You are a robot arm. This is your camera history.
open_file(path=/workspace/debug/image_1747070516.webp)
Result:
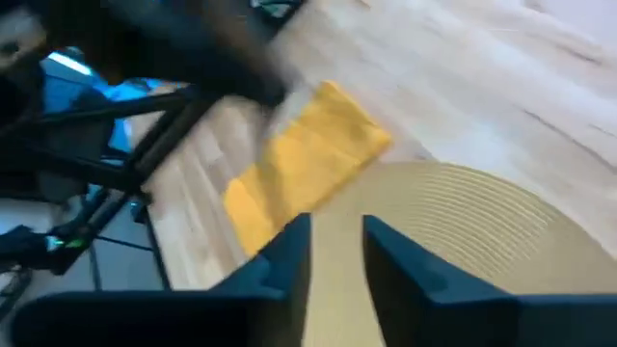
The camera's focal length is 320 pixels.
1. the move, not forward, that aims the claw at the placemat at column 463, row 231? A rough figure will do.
right: 134 mm / down: 97 mm
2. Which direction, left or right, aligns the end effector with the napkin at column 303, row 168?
left
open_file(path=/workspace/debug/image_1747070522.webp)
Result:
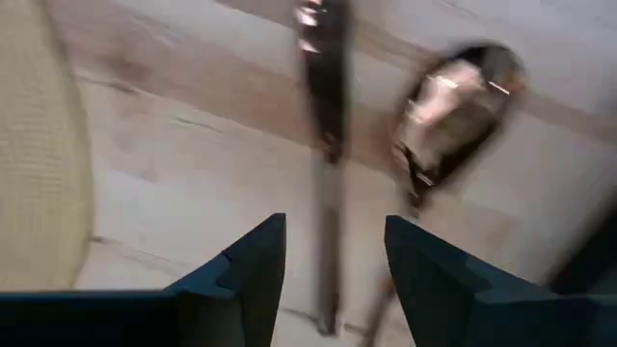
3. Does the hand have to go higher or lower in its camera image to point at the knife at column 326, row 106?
up
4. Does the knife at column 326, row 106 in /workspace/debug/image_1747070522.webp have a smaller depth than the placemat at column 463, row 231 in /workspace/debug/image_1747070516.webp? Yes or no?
yes
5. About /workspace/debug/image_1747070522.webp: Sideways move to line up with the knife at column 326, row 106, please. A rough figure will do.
left: 3 mm
